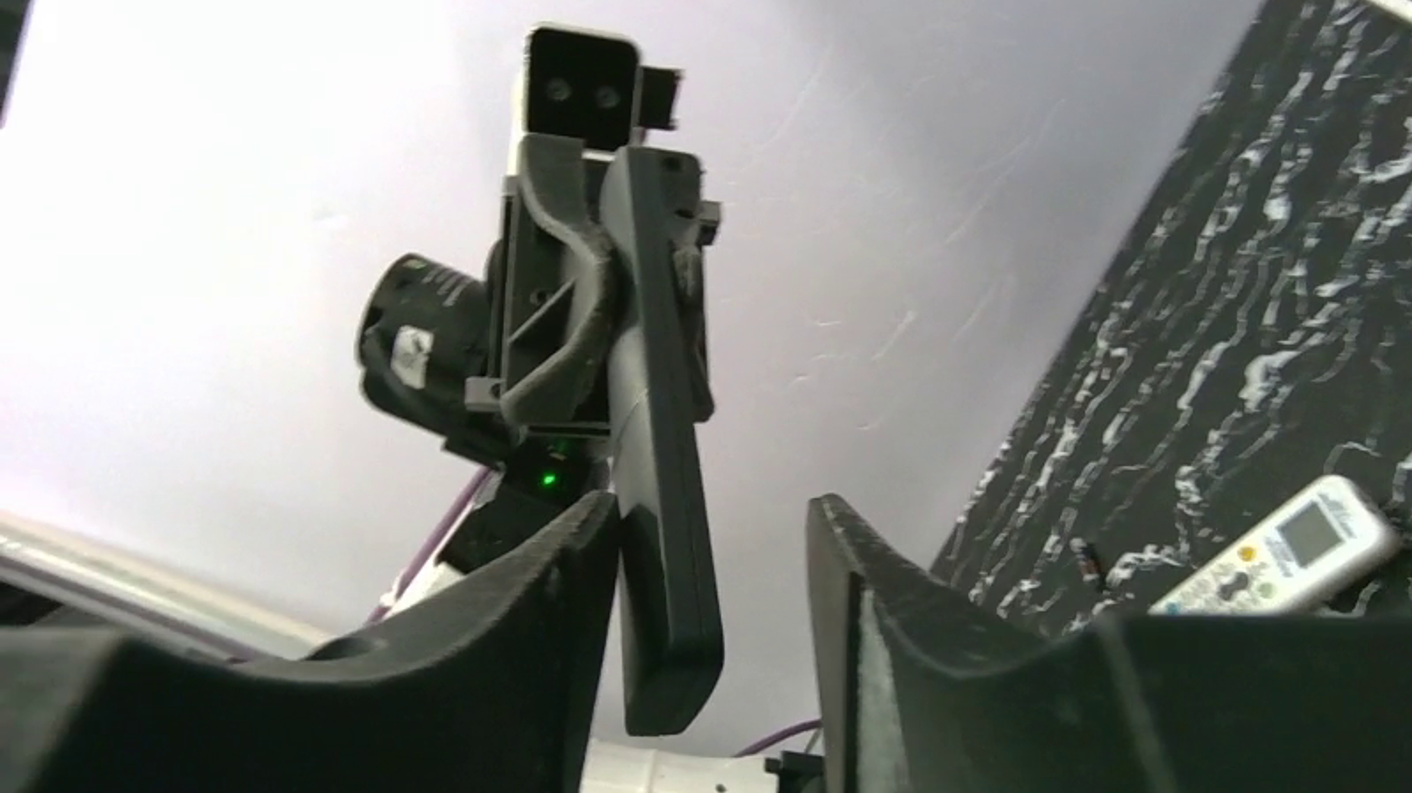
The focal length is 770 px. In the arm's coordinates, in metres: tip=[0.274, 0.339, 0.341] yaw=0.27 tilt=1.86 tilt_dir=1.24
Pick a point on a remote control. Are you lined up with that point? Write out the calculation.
Remote control: pixel (1324, 541)
Going straight down, the gripper lands at: (710, 508)
Offset right in the picture: about 0.057 m
Offset up in the picture: about 0.194 m (measured parallel to the ground, though from here the point appears below the landing spot)
Picture right, in the arm's axes = (cos(yaw), sin(yaw)) = (cos(0.27), sin(0.27)) = (0.964, 0.267)
Picture up, in the arm's axes = (-sin(yaw), cos(yaw)) = (-0.267, 0.964)
Move = offset right * picture right + offset up * picture up = 0.057 * (0.964, 0.267) + 0.194 * (-0.267, 0.964) = (0.003, 0.202) m
Target = tip + move = (0.274, 0.339) + (0.003, 0.202) = (0.277, 0.541) m
Distance to move = sqrt(0.003^2 + 0.202^2) = 0.202 m
Lined up (within 0.02 m)? 0.202 >= 0.02, so no
